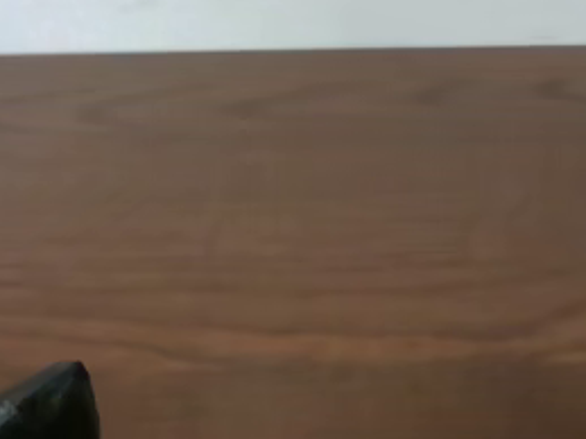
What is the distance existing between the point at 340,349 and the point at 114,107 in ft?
0.974

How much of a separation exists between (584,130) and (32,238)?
336 mm

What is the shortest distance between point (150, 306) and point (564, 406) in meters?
0.199

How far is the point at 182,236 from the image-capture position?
421mm

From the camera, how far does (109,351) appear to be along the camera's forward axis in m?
0.358

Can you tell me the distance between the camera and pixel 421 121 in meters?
0.494

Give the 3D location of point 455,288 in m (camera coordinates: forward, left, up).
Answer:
(0.357, -0.080, -0.034)

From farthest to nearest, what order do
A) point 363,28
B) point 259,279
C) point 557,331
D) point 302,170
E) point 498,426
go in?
point 363,28 > point 302,170 > point 259,279 > point 557,331 > point 498,426

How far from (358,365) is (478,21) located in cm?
33.7

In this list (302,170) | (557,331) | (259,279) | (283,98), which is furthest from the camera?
(283,98)

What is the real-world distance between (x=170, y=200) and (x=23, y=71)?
245 mm

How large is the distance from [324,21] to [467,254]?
278 mm

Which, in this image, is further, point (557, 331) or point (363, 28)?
point (363, 28)

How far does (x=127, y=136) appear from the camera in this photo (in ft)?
1.701

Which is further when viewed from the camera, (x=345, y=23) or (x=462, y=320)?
(x=345, y=23)

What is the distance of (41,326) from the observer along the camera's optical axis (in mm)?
377

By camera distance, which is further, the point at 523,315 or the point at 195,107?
the point at 195,107

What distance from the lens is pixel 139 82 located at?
1.927 feet

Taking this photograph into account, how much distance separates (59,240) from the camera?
43.1cm

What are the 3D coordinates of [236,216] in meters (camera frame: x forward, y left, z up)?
(0.431, 0.029, 0.003)

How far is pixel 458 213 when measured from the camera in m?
0.407

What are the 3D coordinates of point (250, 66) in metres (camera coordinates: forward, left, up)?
(0.590, 0.032, 0.121)

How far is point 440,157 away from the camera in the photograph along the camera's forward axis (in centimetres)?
45.4
